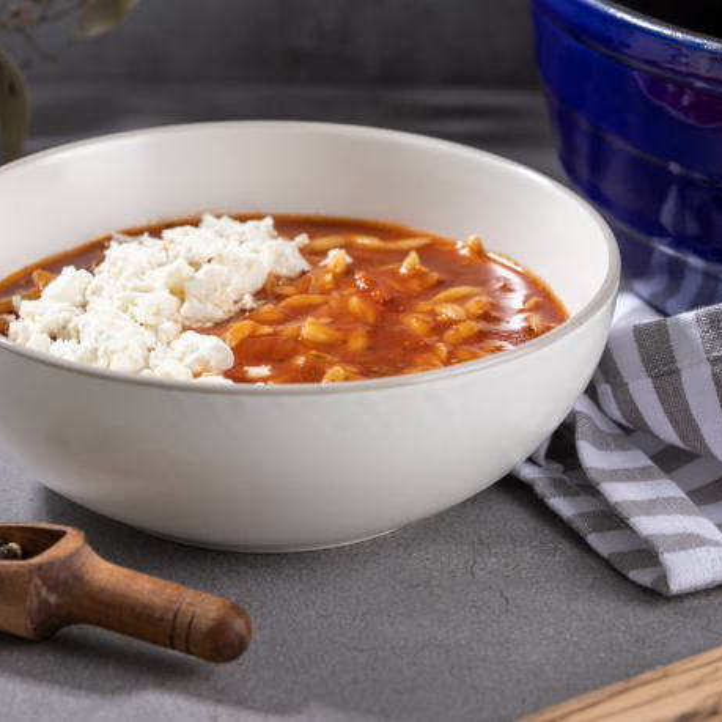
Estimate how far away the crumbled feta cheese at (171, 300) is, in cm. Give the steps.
Edge pixels: (6, 334), (307, 240)
True span: about 7.6 cm
Apparent span = sqrt((307 - 6)^2 + (334 - 240)^2) = 315 px
Focal length: about 2980 px
Distance = focal length * true span / apparent span = 2980 * 7.6 / 315 = 71.9 cm
